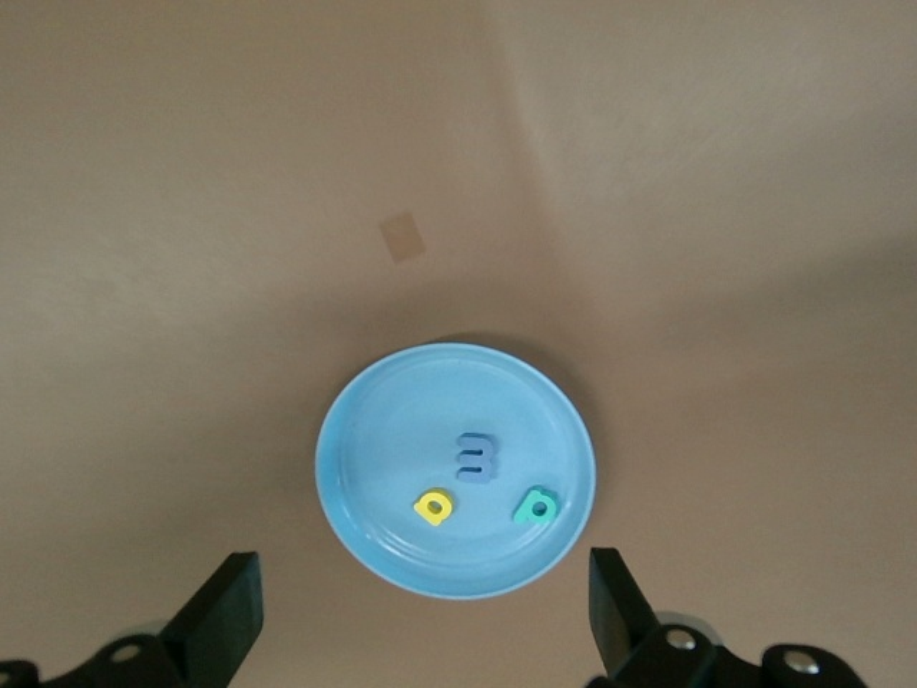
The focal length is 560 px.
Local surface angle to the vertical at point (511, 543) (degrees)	70
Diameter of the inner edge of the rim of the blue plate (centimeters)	19
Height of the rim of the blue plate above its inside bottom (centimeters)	2
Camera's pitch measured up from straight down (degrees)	15
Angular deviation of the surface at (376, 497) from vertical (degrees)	80
